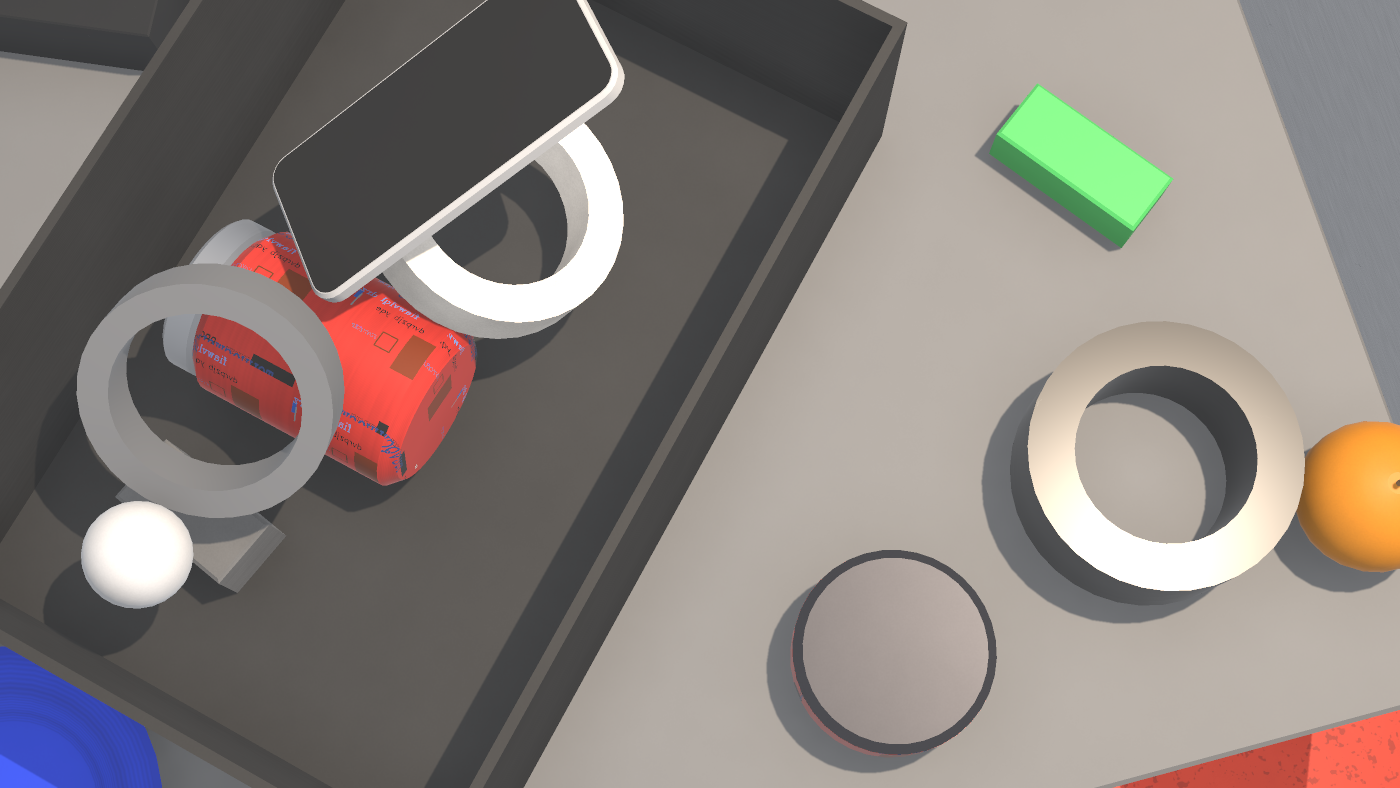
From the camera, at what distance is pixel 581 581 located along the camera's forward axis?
780 millimetres

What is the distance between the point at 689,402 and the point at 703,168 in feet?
0.597

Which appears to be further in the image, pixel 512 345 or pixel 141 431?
pixel 512 345

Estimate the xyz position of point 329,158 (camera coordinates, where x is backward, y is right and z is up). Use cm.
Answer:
(-72.3, -15.0, 9.6)

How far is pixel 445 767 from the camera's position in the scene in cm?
76.2

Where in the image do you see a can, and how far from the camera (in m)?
(893, 653), 0.739 m

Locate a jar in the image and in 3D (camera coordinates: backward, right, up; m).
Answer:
(373, 344), at (-0.728, -0.133, 0.020)

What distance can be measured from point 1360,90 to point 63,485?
712mm

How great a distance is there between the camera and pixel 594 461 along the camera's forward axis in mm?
793

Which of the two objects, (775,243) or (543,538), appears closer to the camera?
(775,243)

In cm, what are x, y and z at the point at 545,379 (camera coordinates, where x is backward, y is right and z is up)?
(-80.2, -6.9, 0.7)

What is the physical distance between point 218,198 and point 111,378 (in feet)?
0.490

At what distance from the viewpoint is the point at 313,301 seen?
0.734 m

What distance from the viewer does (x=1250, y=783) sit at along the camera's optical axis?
137.8 cm

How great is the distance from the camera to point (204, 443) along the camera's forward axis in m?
0.797

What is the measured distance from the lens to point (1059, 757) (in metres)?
0.762

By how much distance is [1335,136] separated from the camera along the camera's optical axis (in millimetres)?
1040

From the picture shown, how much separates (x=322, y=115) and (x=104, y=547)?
24.2 centimetres

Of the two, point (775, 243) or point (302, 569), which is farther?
point (302, 569)
